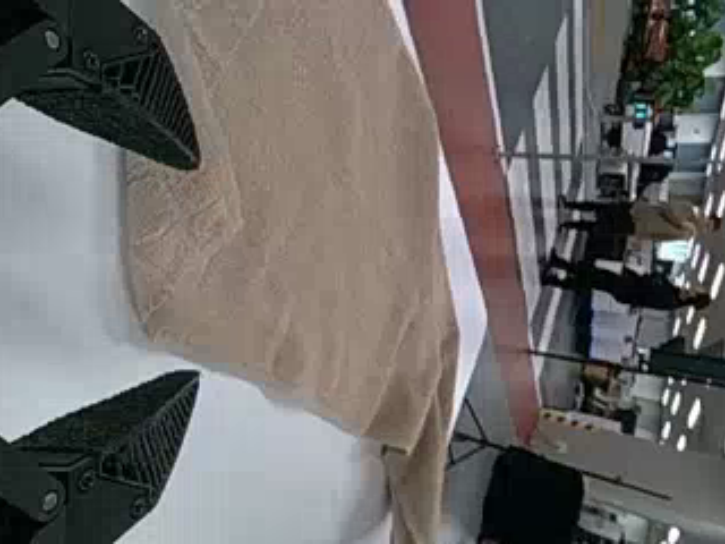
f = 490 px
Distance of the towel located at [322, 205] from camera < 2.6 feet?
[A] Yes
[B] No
A
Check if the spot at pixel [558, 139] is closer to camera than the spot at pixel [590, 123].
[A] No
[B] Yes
B
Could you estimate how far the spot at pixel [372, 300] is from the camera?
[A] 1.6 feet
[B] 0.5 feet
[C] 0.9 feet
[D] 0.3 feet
A
